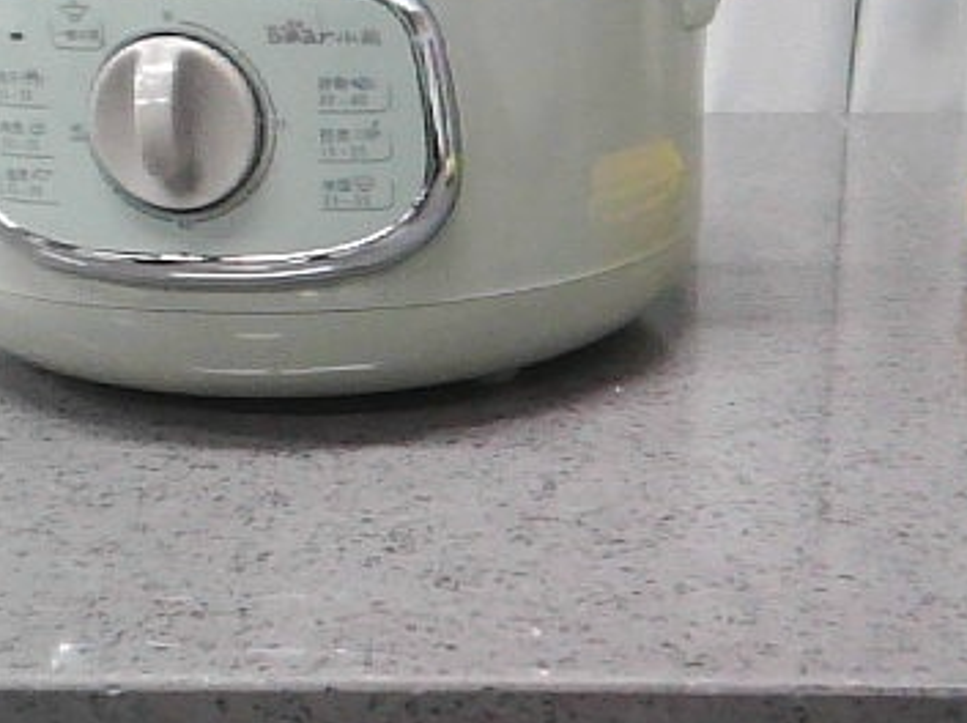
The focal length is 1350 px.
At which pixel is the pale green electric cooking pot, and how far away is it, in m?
(162, 143), 0.297 m
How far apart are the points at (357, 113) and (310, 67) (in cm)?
1.4
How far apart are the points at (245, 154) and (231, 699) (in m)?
0.129
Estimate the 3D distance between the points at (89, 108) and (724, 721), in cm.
20.2
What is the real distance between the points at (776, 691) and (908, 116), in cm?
66.5
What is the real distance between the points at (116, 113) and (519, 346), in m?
0.115
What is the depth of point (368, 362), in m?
0.344
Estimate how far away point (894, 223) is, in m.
0.854
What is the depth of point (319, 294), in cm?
33.1
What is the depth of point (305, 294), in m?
0.331
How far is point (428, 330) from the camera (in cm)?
34.3
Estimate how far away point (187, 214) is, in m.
0.314
